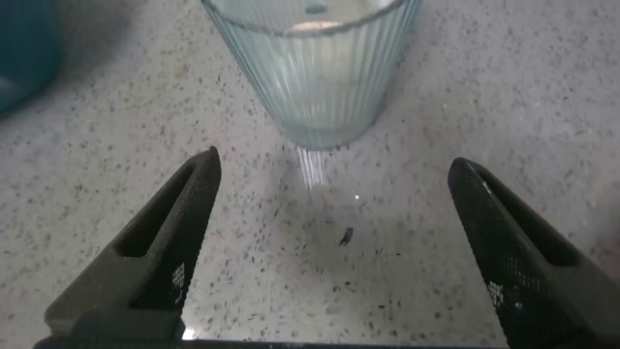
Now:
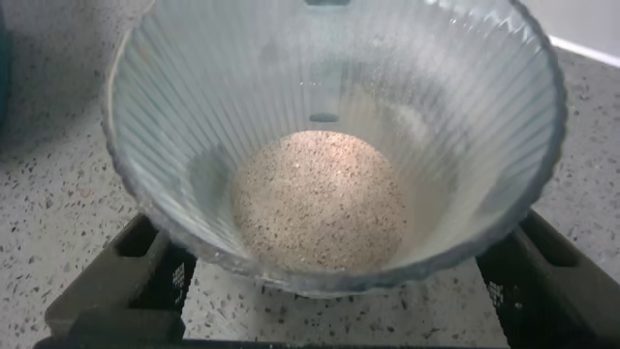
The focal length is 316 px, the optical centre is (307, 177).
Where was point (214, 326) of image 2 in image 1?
[250, 175]
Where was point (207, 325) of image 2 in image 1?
[245, 175]
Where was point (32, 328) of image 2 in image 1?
[123, 189]
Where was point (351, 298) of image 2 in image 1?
[347, 147]
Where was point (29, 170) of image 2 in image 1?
[91, 86]
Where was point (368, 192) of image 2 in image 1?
hidden
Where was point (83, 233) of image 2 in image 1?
[143, 125]
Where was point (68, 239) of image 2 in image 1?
[133, 131]
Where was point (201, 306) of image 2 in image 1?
[239, 164]
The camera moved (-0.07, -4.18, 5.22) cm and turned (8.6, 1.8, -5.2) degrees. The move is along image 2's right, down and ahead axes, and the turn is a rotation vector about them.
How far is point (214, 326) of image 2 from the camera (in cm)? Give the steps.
In image 1: (250, 175)
Lens distortion: small
Without the rotation = (250, 175) rotated by (-8.6, -1.8, 5.2) degrees = (237, 217)
Disparity in y = 217 − 326 = -109 px
Pixels from centre = 217 − 177 = 40 px
Depth = (focal length × move down − pixels from centre × move ahead) ÷ disparity = (316 × (-4.18) − 40 × 5.22) ÷ (-109) = (-1320.88 − 208.8) ÷ (-109) = -1529.68 ÷ (-109) = 14.0 cm
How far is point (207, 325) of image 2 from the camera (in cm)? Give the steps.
In image 1: (245, 175)
Lens distortion: small
Without the rotation = (245, 175) rotated by (-8.6, -1.8, 5.2) degrees = (232, 217)
Disparity in y = 217 − 325 = -108 px
Pixels from centre = 217 − 177 = 40 px
Depth = (focal length × move down − pixels from centre × move ahead) ÷ disparity = (316 × (-4.18) − 40 × 5.22) ÷ (-108) = (-1320.88 − 208.8) ÷ (-108) = -1529.68 ÷ (-108) = 14.2 cm
